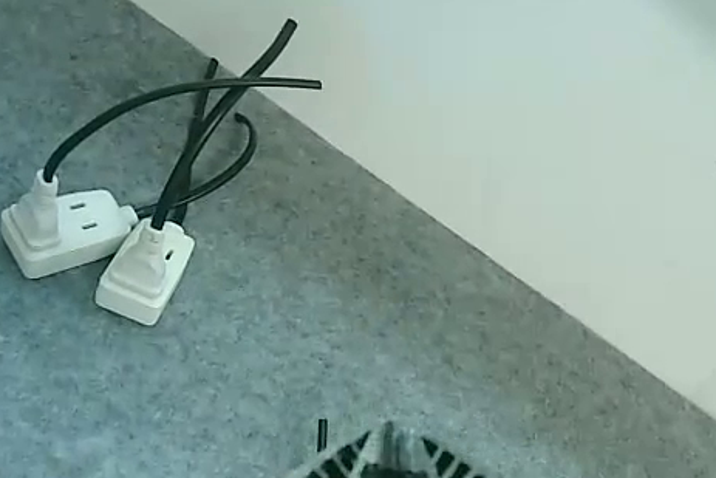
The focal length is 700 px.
### Jaw opening for the white plug at x=56, y=232?
(a) 51 mm (b) 8 mm (c) 27 mm (d) 14 mm
(a) 51 mm

### Tell me how far into the scene the white plug at x=56, y=232 sits, measured from the camera.
(a) 93 mm (b) 320 mm (c) 595 mm (d) 172 mm
(b) 320 mm

